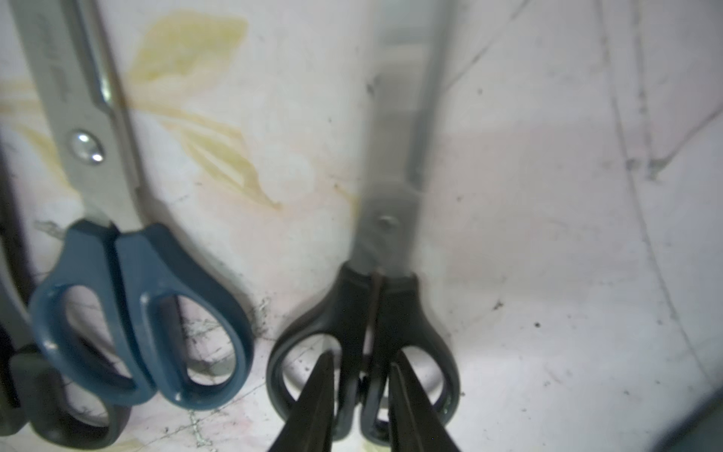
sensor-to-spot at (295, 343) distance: 8.7 cm.
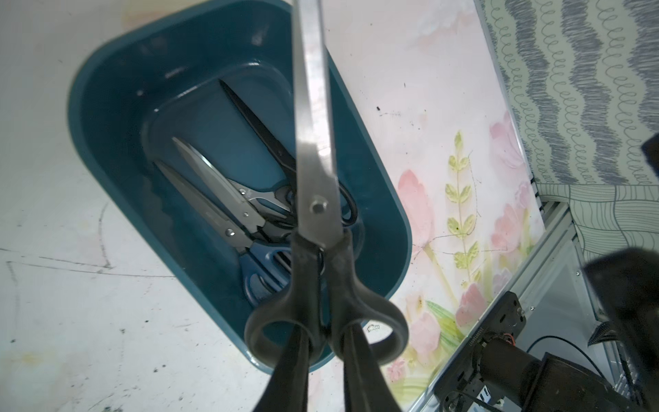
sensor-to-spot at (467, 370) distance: 33.8 cm.
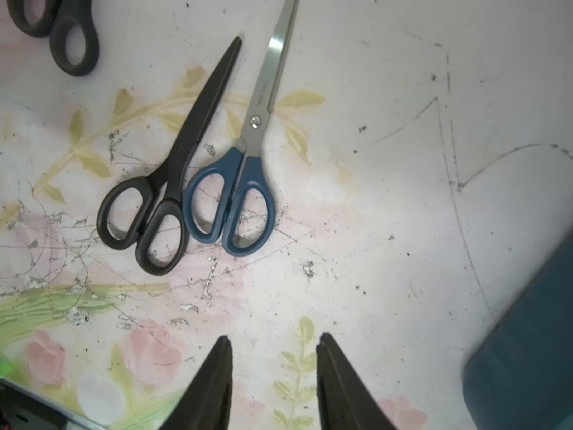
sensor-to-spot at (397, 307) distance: 18.9 cm.
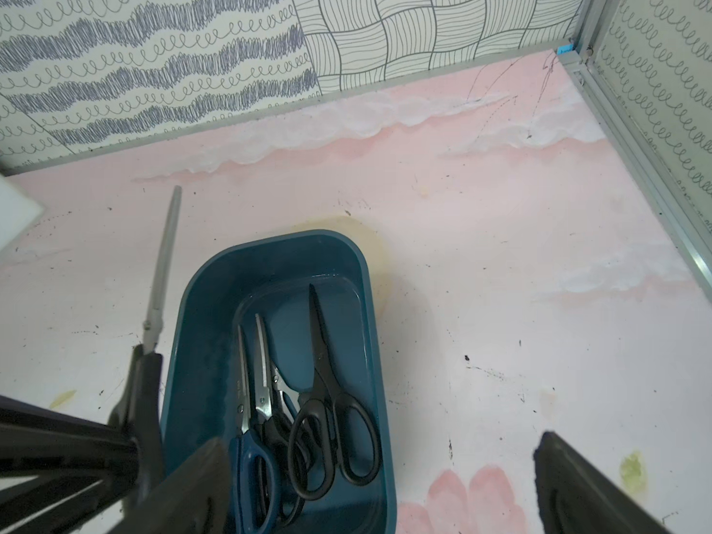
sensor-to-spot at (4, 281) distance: 44.5 cm.
